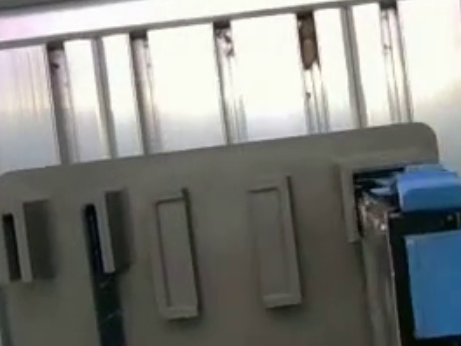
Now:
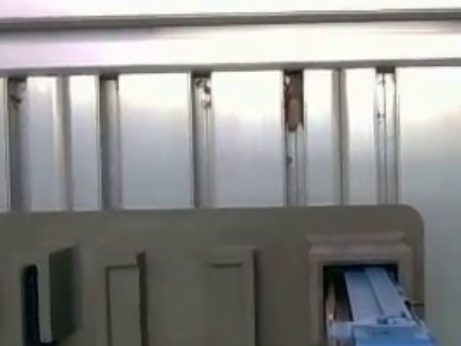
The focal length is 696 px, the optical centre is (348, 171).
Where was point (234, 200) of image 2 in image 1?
[263, 134]
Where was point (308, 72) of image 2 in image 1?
[318, 13]
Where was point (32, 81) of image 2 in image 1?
[69, 45]
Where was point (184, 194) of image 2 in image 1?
[217, 134]
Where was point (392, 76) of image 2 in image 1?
[393, 10]
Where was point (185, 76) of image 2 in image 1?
[208, 27]
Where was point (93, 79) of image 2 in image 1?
[124, 38]
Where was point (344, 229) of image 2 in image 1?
[366, 150]
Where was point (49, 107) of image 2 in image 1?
[87, 68]
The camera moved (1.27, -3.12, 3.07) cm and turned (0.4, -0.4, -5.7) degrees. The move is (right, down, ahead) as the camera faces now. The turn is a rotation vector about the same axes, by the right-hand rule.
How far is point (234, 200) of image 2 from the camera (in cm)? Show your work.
Match in image 1: (263, 134)
Lens distortion: small
With the camera's turn undone = (263, 134) rotated by (-0.4, 0.4, 5.7) degrees = (272, 131)
Shift in y = 131 − 200 = -69 px
Pixels from centre = 131 − 171 = -40 px
Depth = (focal length × move down − pixels from centre × move ahead) ÷ shift = (696 × (-3.12) − (-40) × 3.07) ÷ (-69) = (-2171.52 − (-122.8)) ÷ (-69) = -2048.72 ÷ (-69) = 29.7 cm
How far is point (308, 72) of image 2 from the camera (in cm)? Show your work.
Match in image 1: (318, 13)
Lens distortion: small
With the camera's turn undone = (318, 13) rotated by (-0.4, 0.4, 5.7) degrees = (338, 16)
Shift in y = 16 − 72 = -56 px
Pixels from centre = 16 − 171 = -155 px
Depth = (focal length × move down − pixels from centre × move ahead) ÷ shift = (696 × (-3.12) − (-155) × 3.07) ÷ (-56) = (-2171.52 − (-475.85)) ÷ (-56) = -1695.67 ÷ (-56) = 30.3 cm
